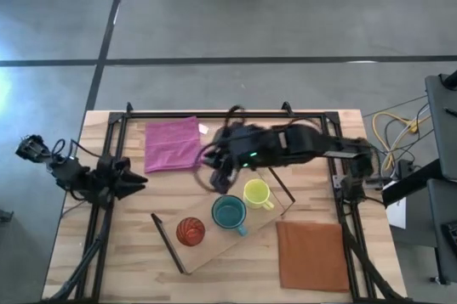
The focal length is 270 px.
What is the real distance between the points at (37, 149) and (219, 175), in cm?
57.7
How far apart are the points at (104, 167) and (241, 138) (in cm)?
39.6
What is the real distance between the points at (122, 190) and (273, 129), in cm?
44.7
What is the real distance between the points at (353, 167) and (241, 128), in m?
0.347
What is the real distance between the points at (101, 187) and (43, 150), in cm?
22.5
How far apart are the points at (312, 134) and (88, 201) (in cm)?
74.7
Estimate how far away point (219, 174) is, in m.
0.586
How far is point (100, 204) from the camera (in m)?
0.681
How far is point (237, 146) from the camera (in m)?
0.517
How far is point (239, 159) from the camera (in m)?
0.599
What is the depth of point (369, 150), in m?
0.609
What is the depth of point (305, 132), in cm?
53.5
